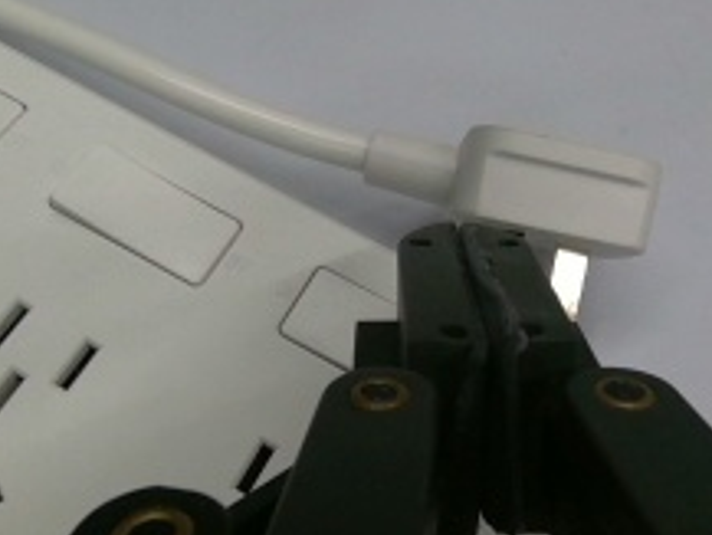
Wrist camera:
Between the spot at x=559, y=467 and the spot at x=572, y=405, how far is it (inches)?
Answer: Close to 0.3 in.
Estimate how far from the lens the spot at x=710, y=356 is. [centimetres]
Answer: That's 14.7 cm.
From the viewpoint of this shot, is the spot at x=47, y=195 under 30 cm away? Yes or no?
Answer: yes
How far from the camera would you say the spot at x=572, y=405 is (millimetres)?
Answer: Around 70 mm.
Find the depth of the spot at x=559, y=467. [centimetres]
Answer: Depth: 7.4 cm.
